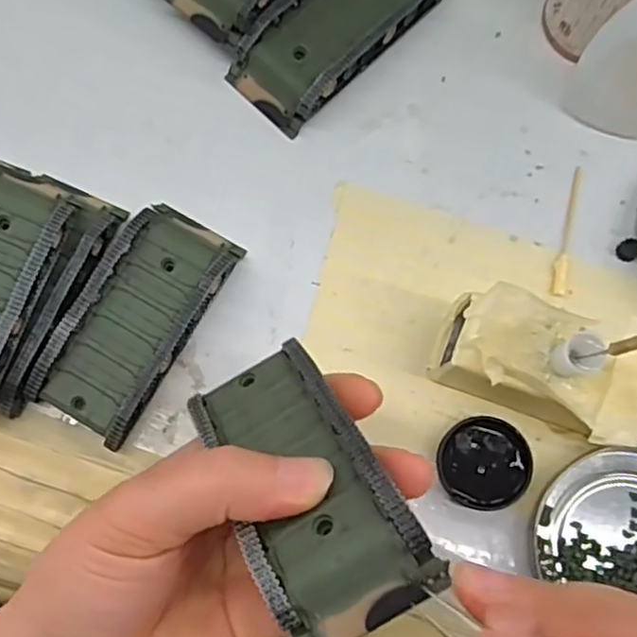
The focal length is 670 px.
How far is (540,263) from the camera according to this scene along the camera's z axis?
0.297 metres

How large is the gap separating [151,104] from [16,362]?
0.439 ft

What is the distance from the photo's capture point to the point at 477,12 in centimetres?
32.7

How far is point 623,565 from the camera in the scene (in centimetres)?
26.2

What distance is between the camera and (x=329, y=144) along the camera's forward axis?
305 millimetres

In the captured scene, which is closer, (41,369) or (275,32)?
(41,369)

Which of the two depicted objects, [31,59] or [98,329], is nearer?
[98,329]

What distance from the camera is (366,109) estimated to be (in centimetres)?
31.1

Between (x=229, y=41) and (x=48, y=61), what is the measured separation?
8.5cm

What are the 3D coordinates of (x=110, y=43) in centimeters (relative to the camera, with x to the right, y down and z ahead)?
(-9.7, -12.7, 31.7)

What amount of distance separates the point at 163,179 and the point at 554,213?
0.170 metres

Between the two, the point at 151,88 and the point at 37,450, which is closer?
the point at 37,450

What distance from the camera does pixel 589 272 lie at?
0.297 metres

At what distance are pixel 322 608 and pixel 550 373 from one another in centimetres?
13.0

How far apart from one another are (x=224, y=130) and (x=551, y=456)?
0.197 m

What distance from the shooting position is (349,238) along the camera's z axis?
29.2cm

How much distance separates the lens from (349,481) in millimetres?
182

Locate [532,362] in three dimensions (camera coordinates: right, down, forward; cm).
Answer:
(7.7, 1.7, 25.1)

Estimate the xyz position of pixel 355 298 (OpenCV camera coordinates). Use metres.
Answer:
(0.015, -0.008, 0.285)

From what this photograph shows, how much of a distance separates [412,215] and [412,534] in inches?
6.52

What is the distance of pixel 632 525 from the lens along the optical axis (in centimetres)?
26.9
